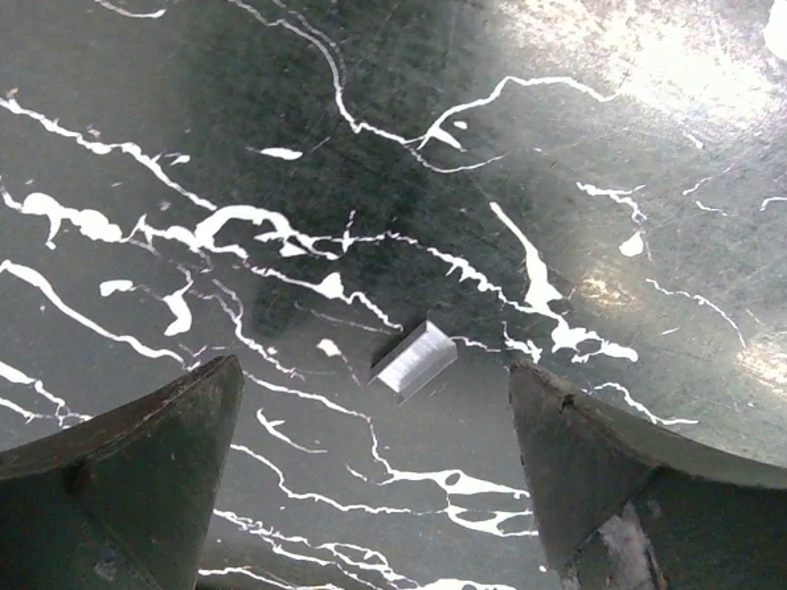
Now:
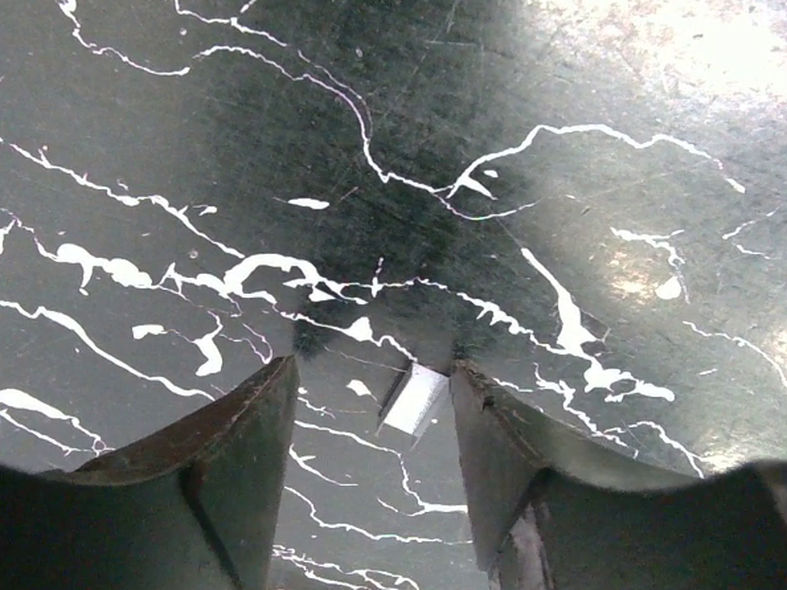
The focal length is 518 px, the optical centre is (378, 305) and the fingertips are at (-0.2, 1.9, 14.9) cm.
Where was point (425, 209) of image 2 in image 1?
[396, 161]
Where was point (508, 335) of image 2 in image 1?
[477, 292]
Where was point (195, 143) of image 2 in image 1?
[168, 89]
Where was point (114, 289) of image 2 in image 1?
[82, 242]
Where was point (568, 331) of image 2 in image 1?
[535, 288]
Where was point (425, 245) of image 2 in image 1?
[395, 198]
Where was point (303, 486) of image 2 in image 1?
[271, 453]
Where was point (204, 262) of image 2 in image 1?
[175, 214]
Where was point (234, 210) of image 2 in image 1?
[207, 160]
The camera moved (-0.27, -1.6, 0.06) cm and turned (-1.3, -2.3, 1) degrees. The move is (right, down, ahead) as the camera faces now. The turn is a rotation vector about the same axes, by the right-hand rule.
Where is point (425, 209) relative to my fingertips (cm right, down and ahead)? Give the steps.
In image 1: (396, 161)
Lens distortion: small
With the camera's turn undone = (396, 161) rotated by (1.3, 2.3, -1) degrees = (414, 147)
Parallax in y = 147 − 209 = -62 px
Pixels from centre = 147 − 305 = -158 px
Depth = (focal length × move down − pixels from centre × move ahead) / parallax = (518 × (-1.6) − (-158) × 0.06) / (-62) = (-828.8 − (-9.48)) / (-62) = -819.32 / (-62) = 13.2 cm
Right of the camera = (x − centre x) × depth / focal length = (425 − 378) × 13.2 / 518 = 1.2 cm
Down from the camera = (y − centre y) × depth / focal length = (209 − 305) × 13.2 / 518 = -2.4 cm
Offset = (right, down, depth) − fingertips = (1.2, -2.4, 13.2) − (-0.2, 1.9, 14.9) = (1.4, -4.3, -1.7) cm
Would the fingertips close on that exact spot? no
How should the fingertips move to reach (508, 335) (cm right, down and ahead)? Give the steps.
In image 1: (477, 292)
Lens distortion: small
With the camera's turn undone = (477, 292) rotated by (1.3, 2.3, -1) degrees = (498, 278)
Parallax in y = 278 − 335 = -57 px
Pixels from centre = 278 − 305 = -27 px
Depth = (focal length × move down − pixels from centre × move ahead) / parallax = (518 × (-1.6) − (-27) × 0.06) / (-57) = (-828.8 − (-1.62)) / (-57) = -827.18 / (-57) = 14.5 cm
Right of the camera = (x − centre x) × depth / focal length = (508 − 378) × 14.5 / 518 = 3.6 cm
Down from the camera = (y − centre y) × depth / focal length = (335 − 305) × 14.5 / 518 = 0.8 cm
Offset = (right, down, depth) − fingertips = (3.6, 0.8, 14.5) − (-0.2, 1.9, 14.9) = (3.8, -1.1, -0.4) cm
Would the fingertips close on that exact spot? maybe
